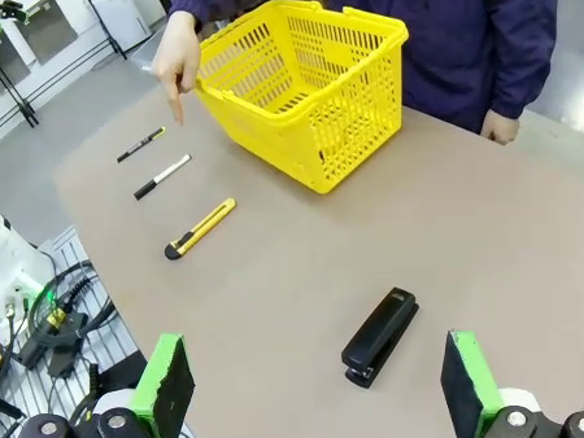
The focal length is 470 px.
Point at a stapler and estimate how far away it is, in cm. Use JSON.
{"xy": [379, 337], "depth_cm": 49.8}
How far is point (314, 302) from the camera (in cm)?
60.4
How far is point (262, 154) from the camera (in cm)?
79.1
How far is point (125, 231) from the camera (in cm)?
82.6
